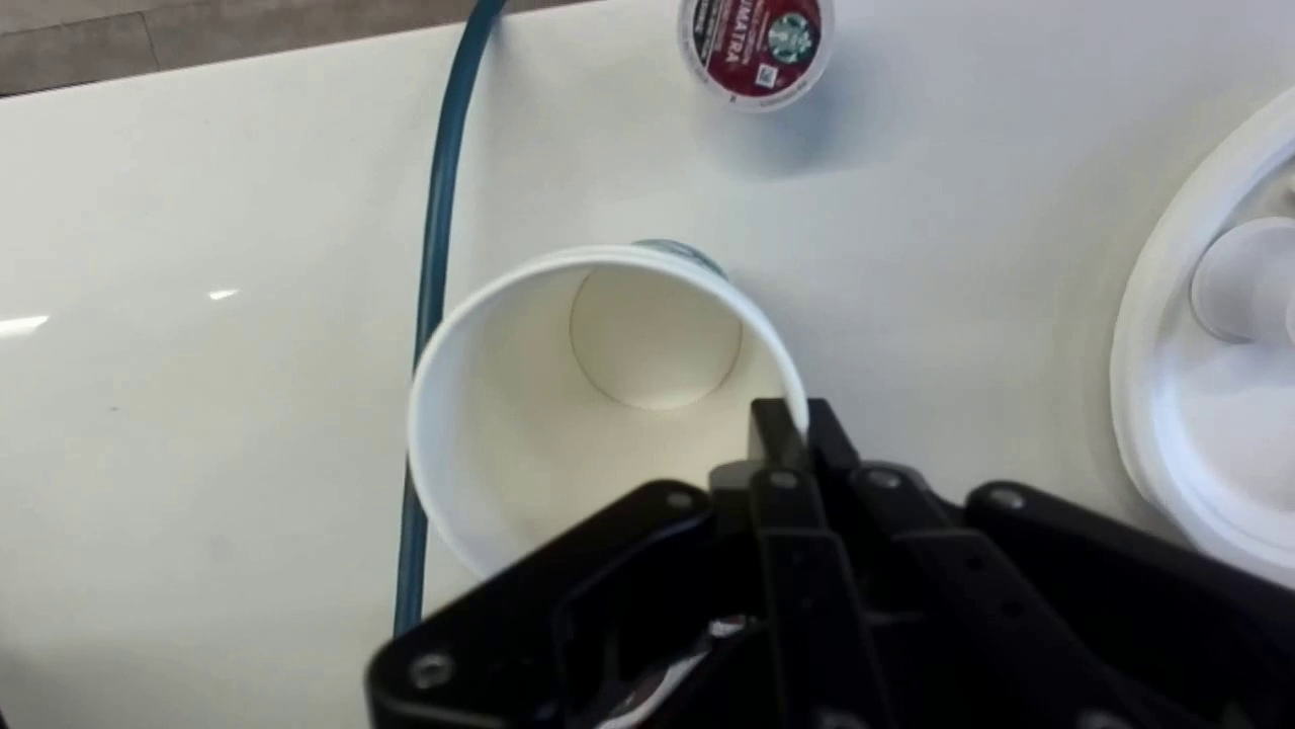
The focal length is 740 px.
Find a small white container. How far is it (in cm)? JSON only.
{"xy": [753, 42], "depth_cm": 23.6}
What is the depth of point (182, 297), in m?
0.313
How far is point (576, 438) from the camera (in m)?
0.221
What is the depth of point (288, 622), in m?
0.356
